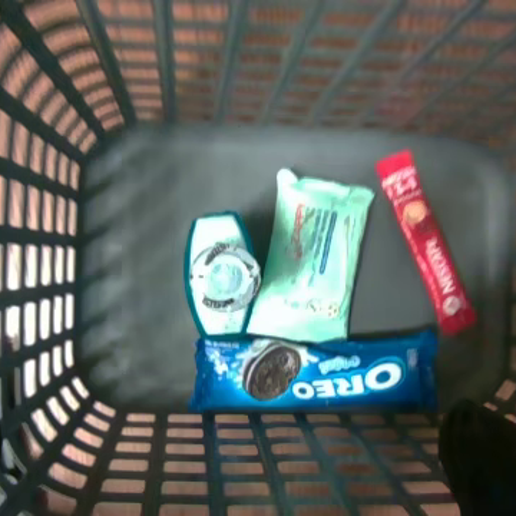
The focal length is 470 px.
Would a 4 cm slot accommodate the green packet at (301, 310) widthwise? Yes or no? no
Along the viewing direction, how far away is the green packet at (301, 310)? The green packet at (301, 310) lies at roughly 36.6 cm from the camera.
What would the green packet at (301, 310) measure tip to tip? At its longest, the green packet at (301, 310) measures roughly 12.8 cm.
